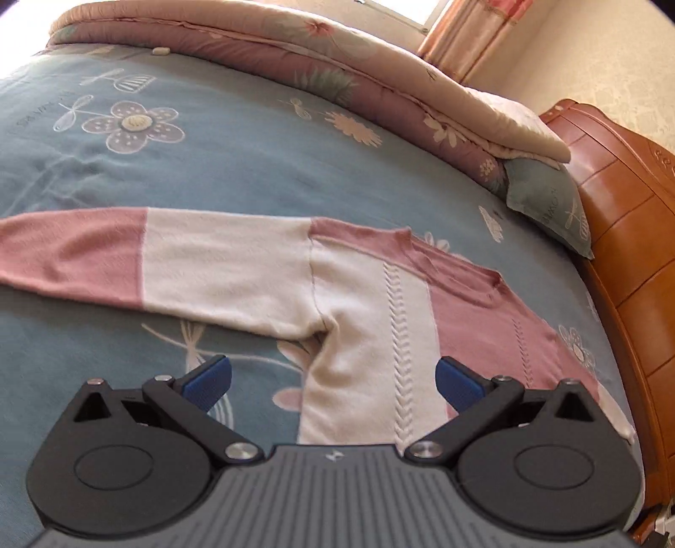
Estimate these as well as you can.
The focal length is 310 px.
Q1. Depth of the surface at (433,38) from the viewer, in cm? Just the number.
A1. 162.0

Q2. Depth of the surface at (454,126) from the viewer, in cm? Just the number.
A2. 80.6

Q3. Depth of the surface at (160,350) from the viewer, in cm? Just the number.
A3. 21.7

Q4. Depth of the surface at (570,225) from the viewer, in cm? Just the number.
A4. 79.9

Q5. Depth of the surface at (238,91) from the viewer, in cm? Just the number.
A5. 57.2

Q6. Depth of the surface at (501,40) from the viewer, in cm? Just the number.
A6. 152.7

